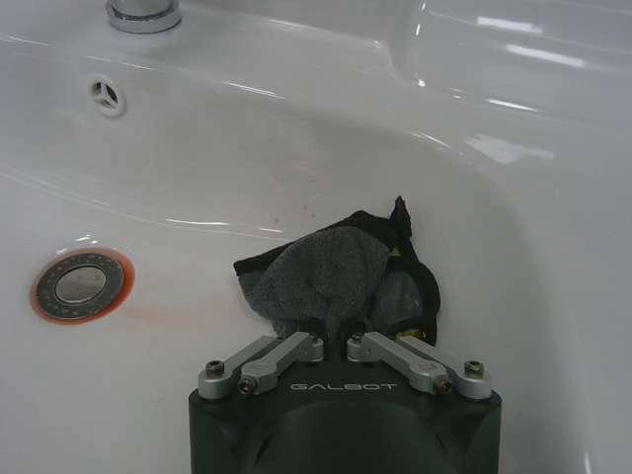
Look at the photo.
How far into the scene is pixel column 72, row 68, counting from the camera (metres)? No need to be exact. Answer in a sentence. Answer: The z-distance from the camera to pixel column 72, row 68 is 0.24 metres.
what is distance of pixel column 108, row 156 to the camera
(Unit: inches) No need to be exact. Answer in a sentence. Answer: From the lens, pixel column 108, row 156 is about 11 inches away.
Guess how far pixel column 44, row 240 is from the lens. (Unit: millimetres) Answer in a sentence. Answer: In this image, the depth of pixel column 44, row 240 is roughly 295 millimetres.
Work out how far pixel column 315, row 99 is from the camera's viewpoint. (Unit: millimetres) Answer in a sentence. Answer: Pixel column 315, row 99 is at a depth of 252 millimetres.
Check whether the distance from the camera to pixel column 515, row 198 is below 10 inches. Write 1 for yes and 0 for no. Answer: 1
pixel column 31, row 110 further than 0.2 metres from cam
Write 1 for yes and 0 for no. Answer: 1
